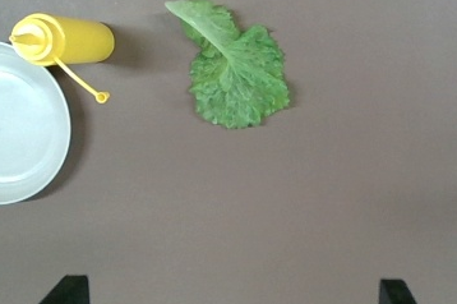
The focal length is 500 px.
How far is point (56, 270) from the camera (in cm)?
62.8
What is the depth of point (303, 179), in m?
0.599
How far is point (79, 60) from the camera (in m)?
0.514
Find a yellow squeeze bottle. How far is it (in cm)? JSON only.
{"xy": [45, 38], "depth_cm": 43.7}
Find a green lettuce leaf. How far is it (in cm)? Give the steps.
Position in the image: (238, 88)
Edges: (217, 6), (250, 125)
Apparent size = √((250 − 217)² + (125 − 6)²) = 123 px
Real size ≈ 14.2 cm
Depth = focal length × real size / apparent size = 500 × 14.2 / 123 = 57.7 cm
